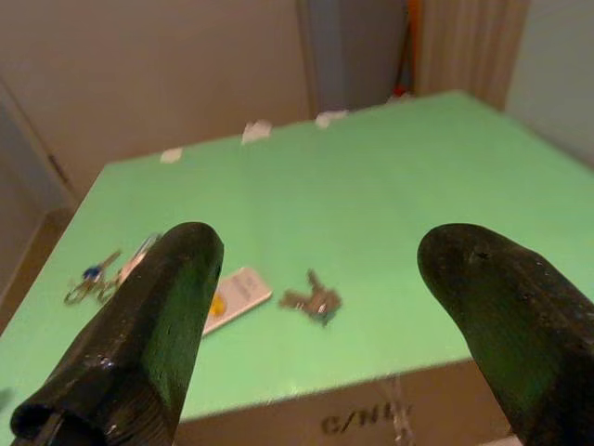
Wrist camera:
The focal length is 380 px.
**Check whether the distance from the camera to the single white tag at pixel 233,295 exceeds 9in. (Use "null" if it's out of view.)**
yep

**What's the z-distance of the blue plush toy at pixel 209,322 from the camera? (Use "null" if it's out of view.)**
null

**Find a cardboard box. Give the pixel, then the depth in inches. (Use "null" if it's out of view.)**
371,418, 10.6in

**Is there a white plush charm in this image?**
nope

